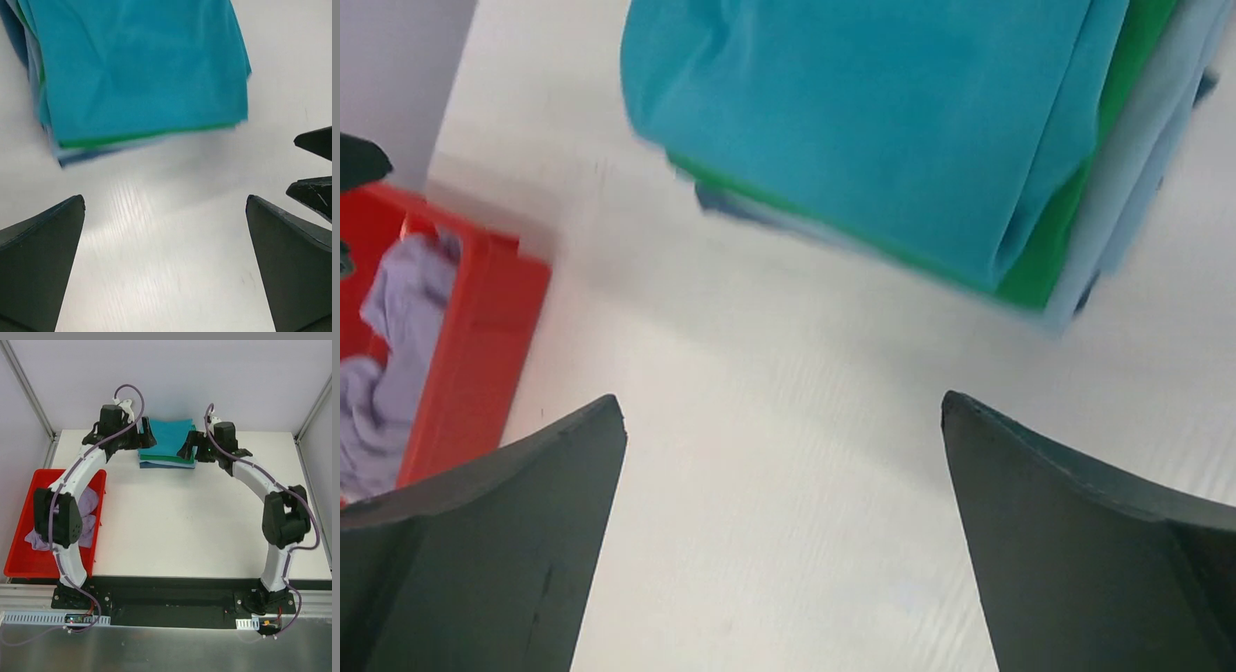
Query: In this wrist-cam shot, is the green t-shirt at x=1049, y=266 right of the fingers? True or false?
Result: True.
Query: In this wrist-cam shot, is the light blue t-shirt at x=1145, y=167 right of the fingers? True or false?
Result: True.
